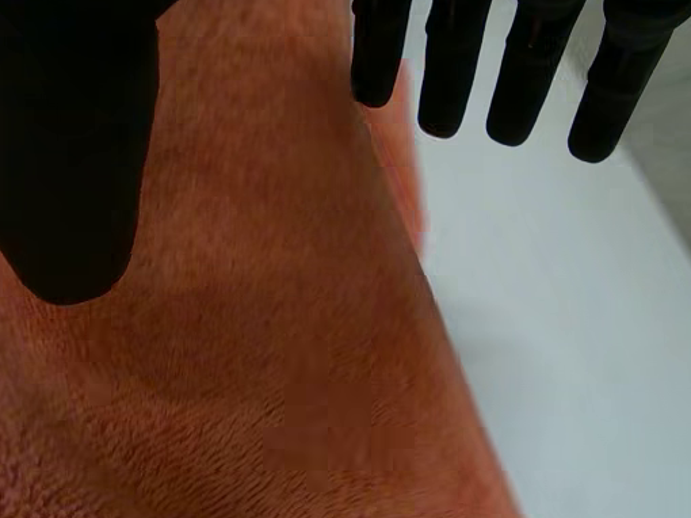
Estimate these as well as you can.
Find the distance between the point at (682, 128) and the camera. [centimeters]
Its depth is about 57.6 cm.
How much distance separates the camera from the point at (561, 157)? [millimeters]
497 mm, roughly.
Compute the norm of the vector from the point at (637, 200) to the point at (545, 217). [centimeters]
Roughly 21.9 cm in a straight line.
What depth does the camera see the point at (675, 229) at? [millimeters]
Somewhere near 562 mm.
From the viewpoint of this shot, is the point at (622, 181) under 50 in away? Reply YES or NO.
YES
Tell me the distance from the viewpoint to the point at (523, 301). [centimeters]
Somewhere near 32.0 cm.
